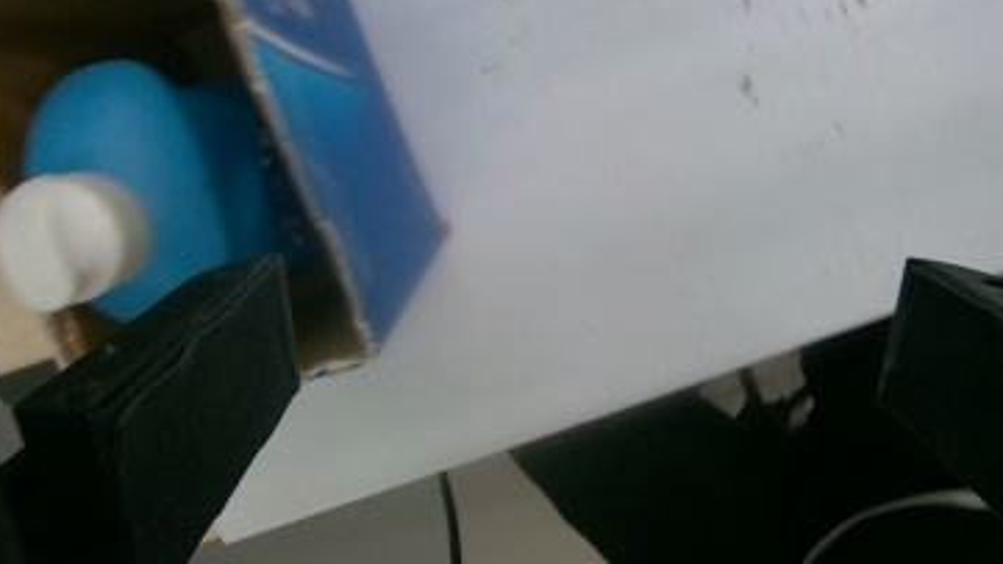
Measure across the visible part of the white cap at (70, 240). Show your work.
True size ≈ 3.1 cm
Endpoints: (39, 178), (98, 295)
Size in pixels = √((98 − 39)² + (295 − 178)²) = 131 px
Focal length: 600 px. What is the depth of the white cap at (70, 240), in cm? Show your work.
Depth = focal length × true size ÷ size in pixels = 600 × 3.1 ÷ 131 = 14.2 cm
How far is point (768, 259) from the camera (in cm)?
35.8
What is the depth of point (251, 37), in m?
0.17
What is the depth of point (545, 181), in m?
0.35
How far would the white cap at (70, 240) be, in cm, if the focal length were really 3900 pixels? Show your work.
Depth = focal length × true size ÷ size in pixels = 3900 × 3.1 ÷ 131 = 92.3 cm
